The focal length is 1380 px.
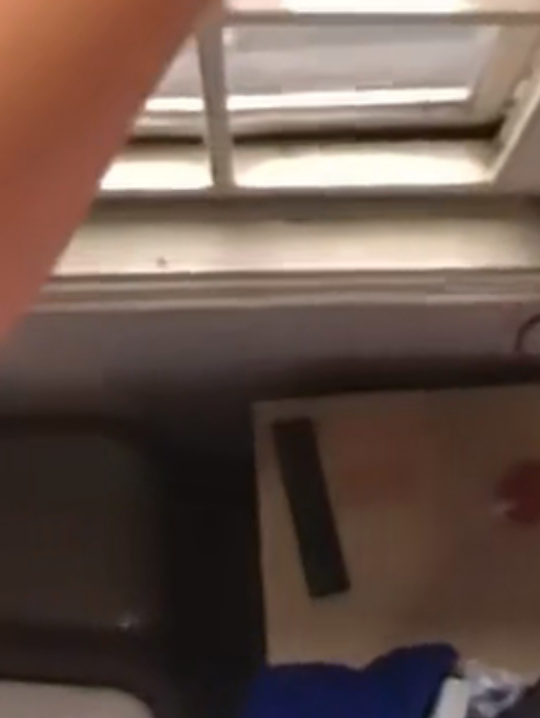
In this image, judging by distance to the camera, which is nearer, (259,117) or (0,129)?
(0,129)

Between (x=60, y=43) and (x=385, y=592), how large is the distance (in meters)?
1.009

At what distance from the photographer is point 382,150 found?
895 mm

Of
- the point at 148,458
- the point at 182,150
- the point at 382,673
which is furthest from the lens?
the point at 148,458

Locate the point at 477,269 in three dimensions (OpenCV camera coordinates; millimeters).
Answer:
(140, -61, 928)

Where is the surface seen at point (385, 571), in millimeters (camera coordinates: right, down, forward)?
(106, 194, 1243)

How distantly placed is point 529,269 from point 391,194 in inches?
4.19

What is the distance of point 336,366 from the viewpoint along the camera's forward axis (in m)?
1.256

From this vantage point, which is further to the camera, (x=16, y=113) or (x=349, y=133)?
(x=349, y=133)

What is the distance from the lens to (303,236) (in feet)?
3.024

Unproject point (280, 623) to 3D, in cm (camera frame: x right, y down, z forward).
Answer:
(0.9, 23.9, 123.5)

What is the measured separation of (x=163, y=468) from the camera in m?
1.467

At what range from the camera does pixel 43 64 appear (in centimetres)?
27.7

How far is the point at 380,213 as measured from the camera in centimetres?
91.8

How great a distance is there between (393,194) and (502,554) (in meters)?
0.446

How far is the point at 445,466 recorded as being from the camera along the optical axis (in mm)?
1242

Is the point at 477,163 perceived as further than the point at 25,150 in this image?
Yes

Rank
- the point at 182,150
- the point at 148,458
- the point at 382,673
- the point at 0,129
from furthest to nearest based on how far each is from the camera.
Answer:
1. the point at 148,458
2. the point at 382,673
3. the point at 182,150
4. the point at 0,129

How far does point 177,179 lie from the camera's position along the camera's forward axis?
87.9 cm

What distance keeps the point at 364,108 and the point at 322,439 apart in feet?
1.449

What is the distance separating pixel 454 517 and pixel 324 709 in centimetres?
21.0

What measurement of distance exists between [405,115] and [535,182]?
0.093 m

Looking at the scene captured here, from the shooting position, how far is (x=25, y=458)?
1.427 metres
